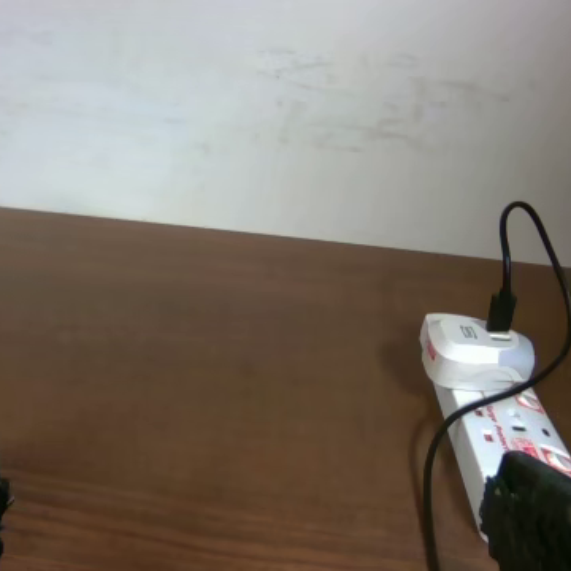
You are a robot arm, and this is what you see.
What's the depth of the white adapter at (475,359) in this frame, in inches? Roughly is fine. -> Roughly 14 inches.
Does the white adapter at (475,359) lie left or right of the jaws? -> Right.
